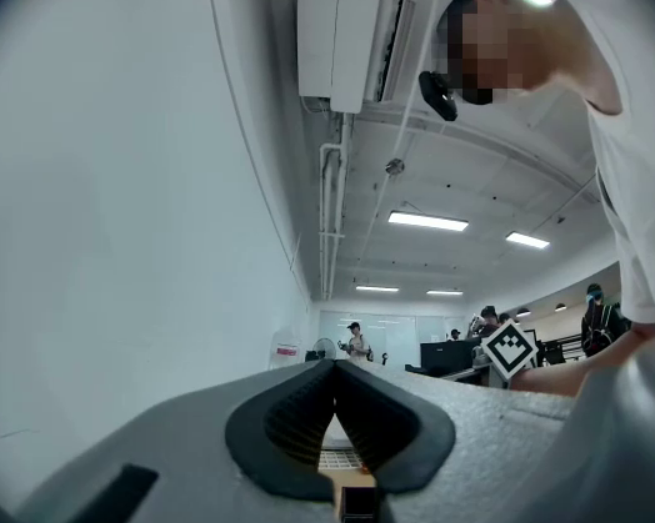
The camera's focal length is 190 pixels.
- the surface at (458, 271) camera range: 544 centimeters
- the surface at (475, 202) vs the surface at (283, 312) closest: the surface at (283, 312)
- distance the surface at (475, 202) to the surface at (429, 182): 112 centimeters
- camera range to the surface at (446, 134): 178 centimeters
